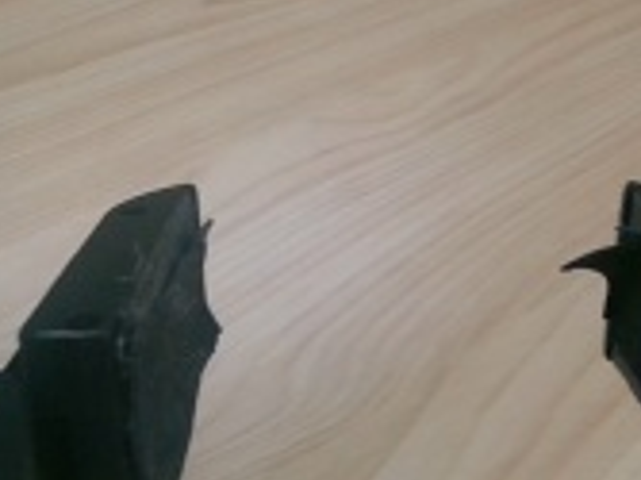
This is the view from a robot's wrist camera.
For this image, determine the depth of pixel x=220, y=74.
about 29.5 cm

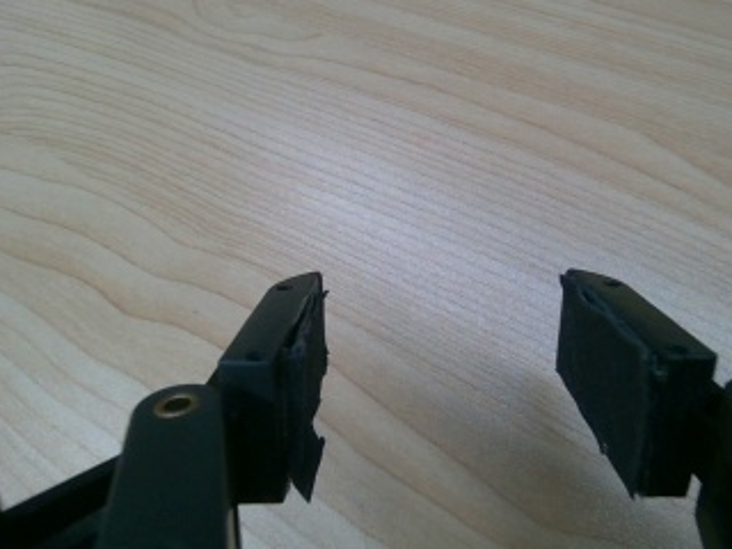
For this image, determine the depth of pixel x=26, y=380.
about 15.6 cm

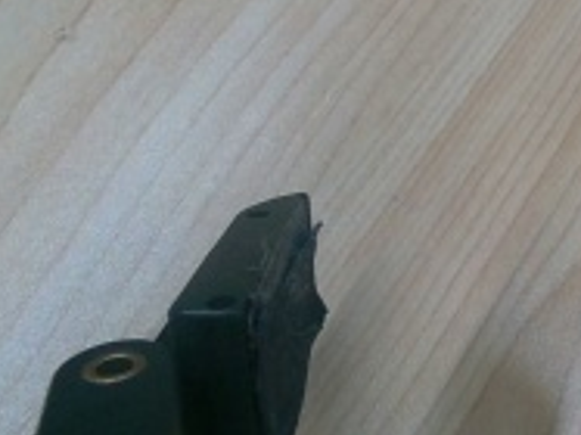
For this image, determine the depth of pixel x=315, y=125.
about 13.9 cm

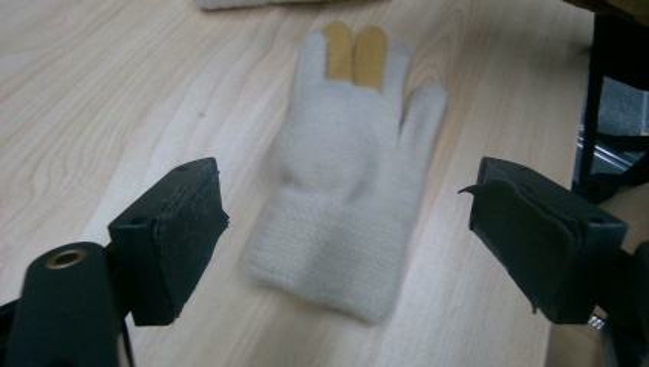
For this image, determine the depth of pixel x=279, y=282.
about 15.9 cm

